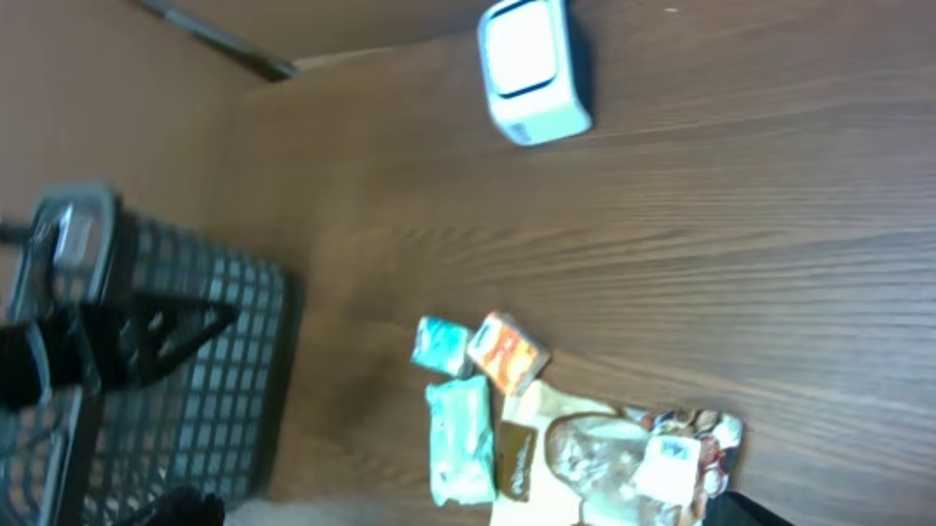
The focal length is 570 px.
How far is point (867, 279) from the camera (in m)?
0.40
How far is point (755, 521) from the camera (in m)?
0.08
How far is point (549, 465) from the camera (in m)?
0.51
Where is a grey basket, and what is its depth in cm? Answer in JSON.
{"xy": [164, 436], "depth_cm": 65.5}
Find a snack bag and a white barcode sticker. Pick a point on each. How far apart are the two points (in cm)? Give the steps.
Snack bag: pixel (612, 471), depth ≈ 47.1 cm
White barcode sticker: pixel (668, 469), depth ≈ 43.8 cm
Offset in the image plane ≈ 3.7 cm
Depth offset = 47.1 - 43.8 = 3.3 cm
Total distance = √(offset in the image plane² + depth offset²) = √(3.7² + 3.3²) = 5.0 cm
